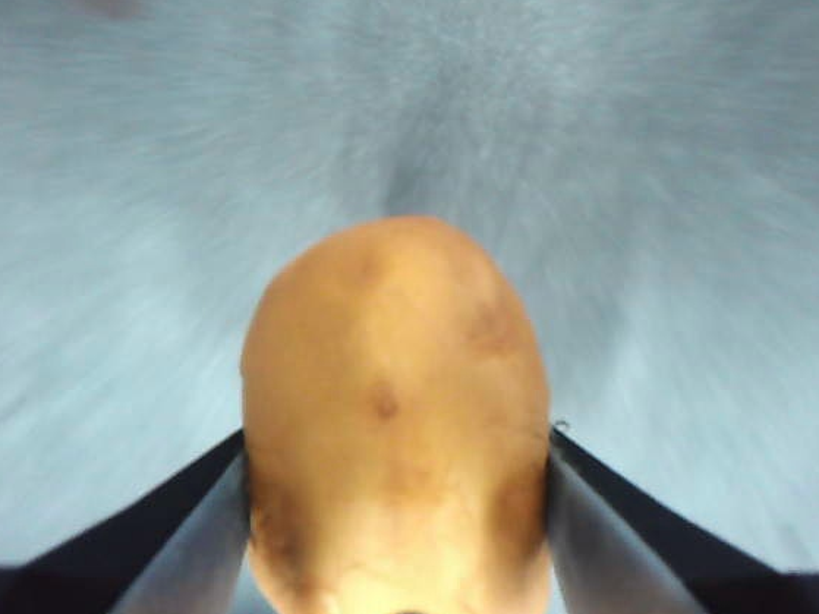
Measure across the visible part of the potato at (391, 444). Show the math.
Real span ≈ 5.2 cm
Edges: (245, 444), (547, 444)
Span in the image = 547 - 245 = 302 px
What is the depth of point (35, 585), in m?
0.061
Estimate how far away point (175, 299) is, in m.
0.199
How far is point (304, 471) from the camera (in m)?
0.103
